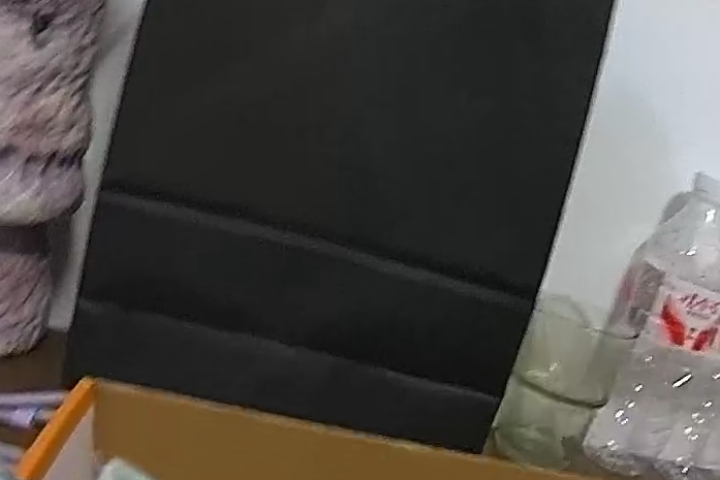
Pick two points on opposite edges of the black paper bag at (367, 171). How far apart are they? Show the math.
Actual size ≈ 24.9 cm
Edge pixels: (120, 108), (558, 221)
Apparent size = √((558 - 120)² + (221 - 108)²) = 452 px
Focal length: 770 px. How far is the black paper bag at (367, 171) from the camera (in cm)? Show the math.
Depth = focal length · actual size / apparent size = 770 · 24.9 / 452 = 42.4 cm
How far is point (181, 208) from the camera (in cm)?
41.9
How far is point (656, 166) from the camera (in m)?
0.508
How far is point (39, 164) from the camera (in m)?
0.433
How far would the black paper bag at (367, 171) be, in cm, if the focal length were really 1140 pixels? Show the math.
Depth = focal length · actual size / apparent size = 1140 · 24.9 / 452 = 62.8 cm
